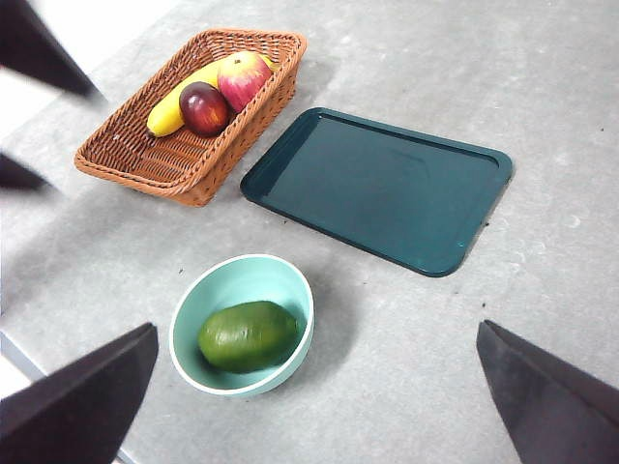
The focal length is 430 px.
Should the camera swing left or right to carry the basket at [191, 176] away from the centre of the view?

right

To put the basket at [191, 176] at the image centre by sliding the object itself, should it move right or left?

right

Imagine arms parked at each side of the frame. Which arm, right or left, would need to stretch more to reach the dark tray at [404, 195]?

left

